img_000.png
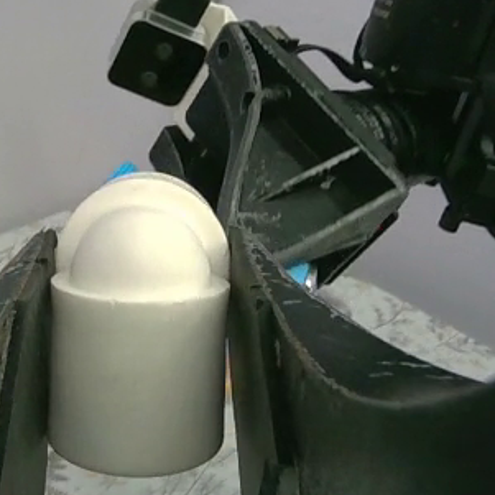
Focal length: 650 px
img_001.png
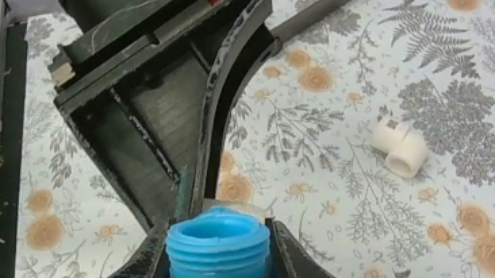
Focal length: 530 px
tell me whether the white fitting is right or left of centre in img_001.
Right

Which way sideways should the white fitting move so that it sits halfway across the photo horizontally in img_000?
Right

